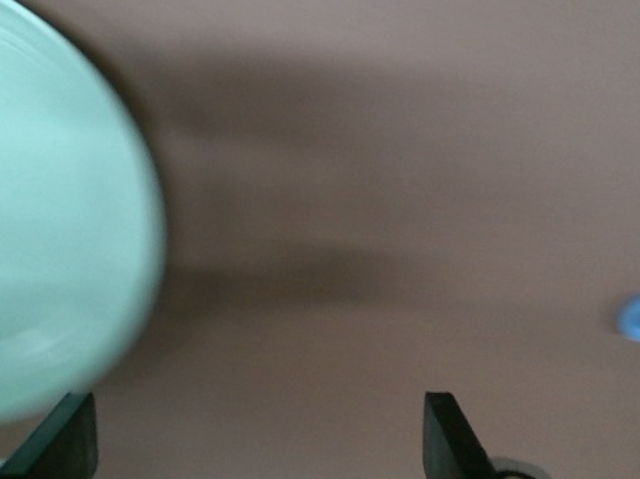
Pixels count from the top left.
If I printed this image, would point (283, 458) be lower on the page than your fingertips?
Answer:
yes
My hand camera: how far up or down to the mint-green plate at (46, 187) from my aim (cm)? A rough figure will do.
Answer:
6 cm up
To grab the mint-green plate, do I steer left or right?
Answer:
left
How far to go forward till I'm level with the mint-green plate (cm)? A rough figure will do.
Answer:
9 cm
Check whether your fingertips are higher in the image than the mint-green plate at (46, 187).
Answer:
no
